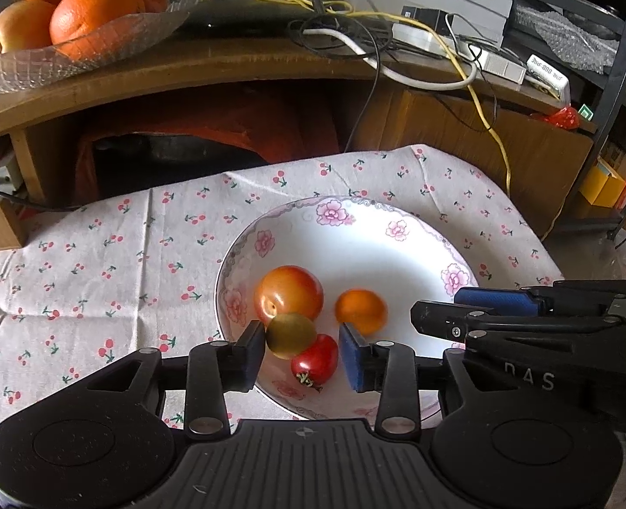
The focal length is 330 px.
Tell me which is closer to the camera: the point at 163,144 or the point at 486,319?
the point at 486,319

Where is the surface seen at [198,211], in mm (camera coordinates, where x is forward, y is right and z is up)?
(288, -106, 40)

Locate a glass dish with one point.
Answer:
(65,64)

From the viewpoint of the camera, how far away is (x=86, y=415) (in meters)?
0.053

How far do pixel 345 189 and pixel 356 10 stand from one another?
0.282 metres

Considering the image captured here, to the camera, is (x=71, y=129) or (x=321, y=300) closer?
(x=321, y=300)

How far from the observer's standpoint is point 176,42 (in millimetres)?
259

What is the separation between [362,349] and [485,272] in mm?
217

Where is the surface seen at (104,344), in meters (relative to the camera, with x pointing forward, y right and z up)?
(0.189, -0.146, -0.063)

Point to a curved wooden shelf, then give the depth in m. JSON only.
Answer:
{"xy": [217, 68], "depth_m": 0.228}

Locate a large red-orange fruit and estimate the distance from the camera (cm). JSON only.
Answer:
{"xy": [289, 292], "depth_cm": 19.1}

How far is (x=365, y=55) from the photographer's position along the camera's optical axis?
257 mm

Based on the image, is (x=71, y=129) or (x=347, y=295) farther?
(x=71, y=129)

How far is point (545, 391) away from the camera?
6.3 cm

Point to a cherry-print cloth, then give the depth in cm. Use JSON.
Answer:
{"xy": [99, 274], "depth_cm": 22.7}

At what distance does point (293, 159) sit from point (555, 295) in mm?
305

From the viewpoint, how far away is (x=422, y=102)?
320 mm

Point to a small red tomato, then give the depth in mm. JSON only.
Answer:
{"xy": [314, 365], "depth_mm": 174}

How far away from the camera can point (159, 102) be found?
33.0 cm

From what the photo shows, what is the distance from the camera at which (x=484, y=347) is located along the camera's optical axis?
0.326ft

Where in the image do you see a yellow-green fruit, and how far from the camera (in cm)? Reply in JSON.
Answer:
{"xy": [291, 335], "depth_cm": 14.4}

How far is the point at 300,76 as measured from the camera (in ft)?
0.853

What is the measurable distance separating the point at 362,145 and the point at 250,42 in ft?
0.635
